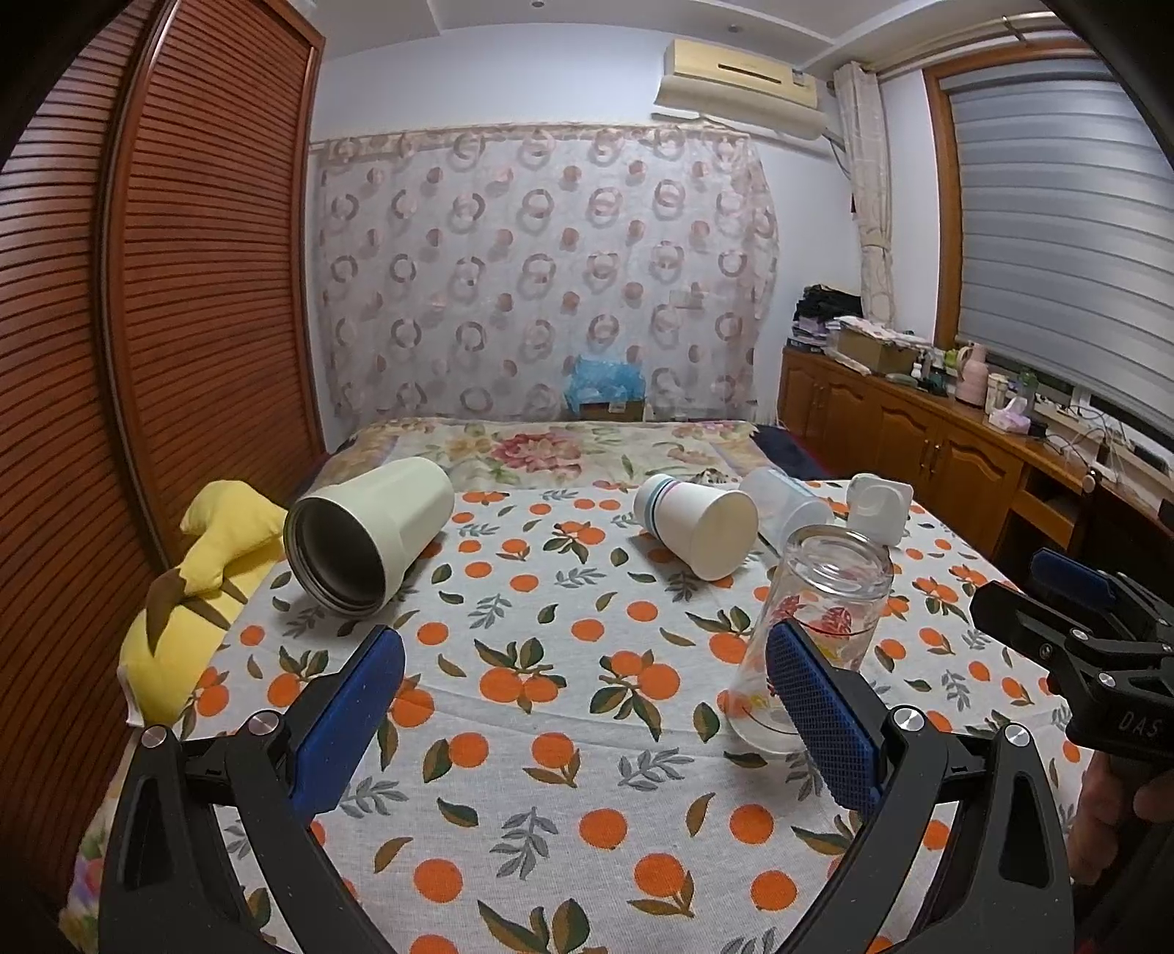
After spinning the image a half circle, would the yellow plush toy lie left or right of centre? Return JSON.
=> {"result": "right"}
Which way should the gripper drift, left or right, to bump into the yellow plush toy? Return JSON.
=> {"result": "left"}
